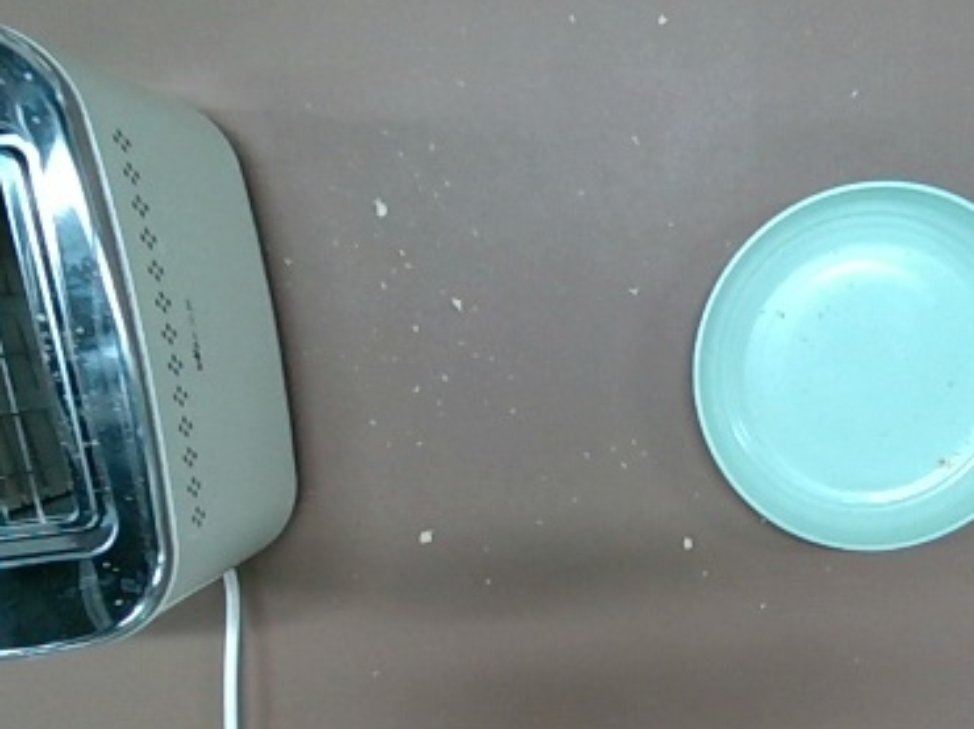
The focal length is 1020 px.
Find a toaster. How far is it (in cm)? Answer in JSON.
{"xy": [53, 211], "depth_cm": 38.5}
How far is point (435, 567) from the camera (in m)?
0.597
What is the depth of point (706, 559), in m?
0.595
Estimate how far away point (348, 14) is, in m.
0.539
